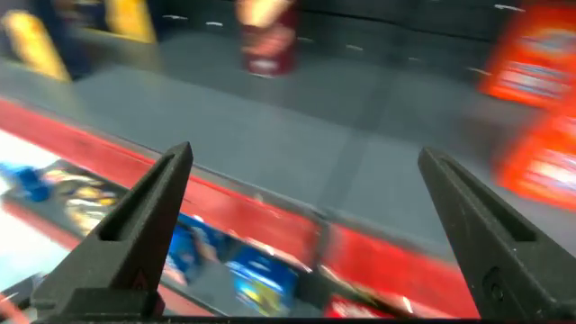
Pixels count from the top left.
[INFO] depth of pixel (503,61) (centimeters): 36.9
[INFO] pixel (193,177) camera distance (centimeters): 29.4
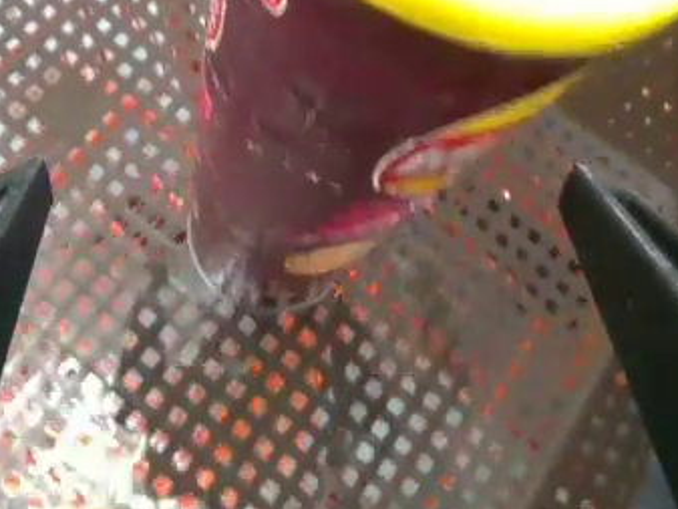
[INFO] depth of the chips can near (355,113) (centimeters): 10.4
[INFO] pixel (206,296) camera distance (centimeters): 26.5
